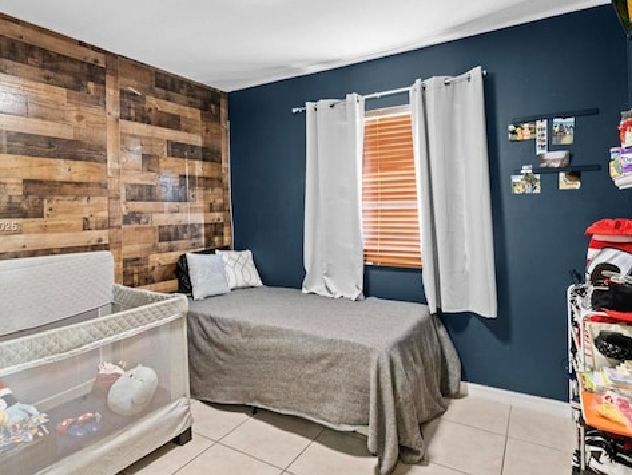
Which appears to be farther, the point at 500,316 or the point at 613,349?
the point at 500,316

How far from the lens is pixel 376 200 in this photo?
331 centimetres

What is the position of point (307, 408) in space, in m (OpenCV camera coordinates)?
(-0.06, 1.03, 2.41)

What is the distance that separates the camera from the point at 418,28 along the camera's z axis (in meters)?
2.73

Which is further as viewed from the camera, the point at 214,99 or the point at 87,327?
the point at 214,99

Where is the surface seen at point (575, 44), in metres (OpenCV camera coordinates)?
(1.59, -1.20, 2.61)

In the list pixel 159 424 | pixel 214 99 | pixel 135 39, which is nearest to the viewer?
pixel 159 424

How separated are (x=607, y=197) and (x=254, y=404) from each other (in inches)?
99.8

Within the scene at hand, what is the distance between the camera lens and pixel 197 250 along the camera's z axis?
359 centimetres

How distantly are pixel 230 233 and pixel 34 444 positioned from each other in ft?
8.54

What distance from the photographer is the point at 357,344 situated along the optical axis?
7.44 ft

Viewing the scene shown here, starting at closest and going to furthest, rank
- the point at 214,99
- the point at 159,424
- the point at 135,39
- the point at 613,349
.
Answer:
the point at 613,349 → the point at 159,424 → the point at 135,39 → the point at 214,99

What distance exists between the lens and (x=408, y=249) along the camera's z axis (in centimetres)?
319

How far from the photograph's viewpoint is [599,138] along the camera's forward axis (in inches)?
102

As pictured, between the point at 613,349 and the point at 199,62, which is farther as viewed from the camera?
the point at 199,62

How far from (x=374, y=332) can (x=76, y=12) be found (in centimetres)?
262

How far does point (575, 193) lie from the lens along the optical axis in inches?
105

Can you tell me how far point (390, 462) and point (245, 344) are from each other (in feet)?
3.52

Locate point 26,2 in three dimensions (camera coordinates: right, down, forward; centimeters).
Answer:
(-165, -134, 206)

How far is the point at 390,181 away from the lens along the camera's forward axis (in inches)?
128

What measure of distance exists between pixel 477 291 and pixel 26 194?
302 cm

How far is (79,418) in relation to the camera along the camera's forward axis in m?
1.78

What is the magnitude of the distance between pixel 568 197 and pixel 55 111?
133 inches
